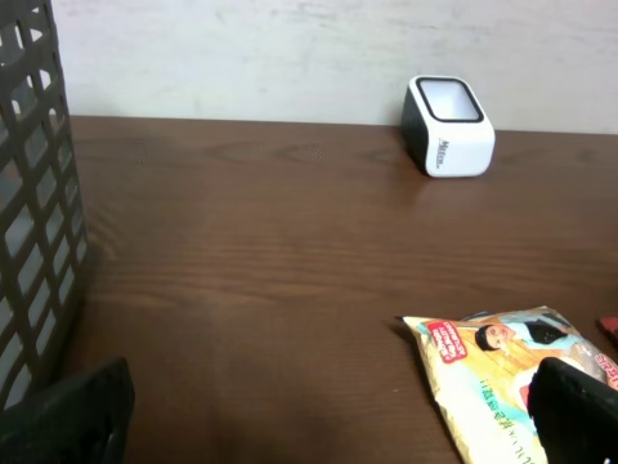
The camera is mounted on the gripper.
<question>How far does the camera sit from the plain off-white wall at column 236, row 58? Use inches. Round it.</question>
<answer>21 inches.</answer>
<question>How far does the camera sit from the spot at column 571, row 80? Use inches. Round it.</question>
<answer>24 inches.</answer>
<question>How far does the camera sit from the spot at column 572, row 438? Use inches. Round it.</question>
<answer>3 inches.</answer>
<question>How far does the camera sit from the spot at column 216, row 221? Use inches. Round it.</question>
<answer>16 inches.</answer>
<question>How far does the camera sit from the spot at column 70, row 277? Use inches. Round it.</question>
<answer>12 inches.</answer>
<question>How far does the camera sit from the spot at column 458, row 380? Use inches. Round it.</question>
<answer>10 inches.</answer>
